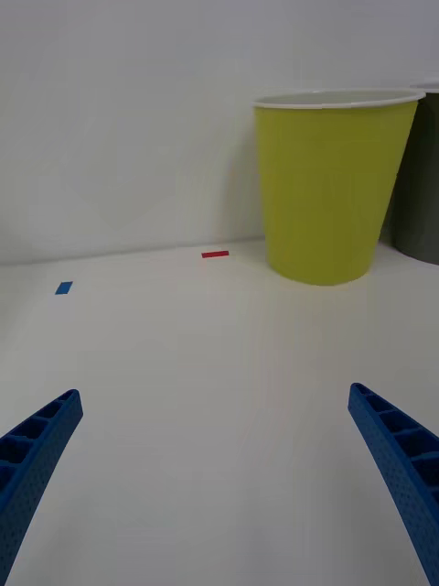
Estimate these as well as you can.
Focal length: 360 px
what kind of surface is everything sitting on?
it's a smooth, plain white surface.
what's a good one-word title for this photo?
cups
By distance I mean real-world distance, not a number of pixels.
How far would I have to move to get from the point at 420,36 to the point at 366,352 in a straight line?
47.3 centimeters
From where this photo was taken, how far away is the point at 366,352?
37.8 centimeters
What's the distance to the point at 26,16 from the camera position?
45.6 centimeters
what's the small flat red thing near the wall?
a small strip, maybe tape
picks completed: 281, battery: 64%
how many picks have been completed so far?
281 picks have been completed.
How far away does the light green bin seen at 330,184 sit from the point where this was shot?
42.0 centimeters
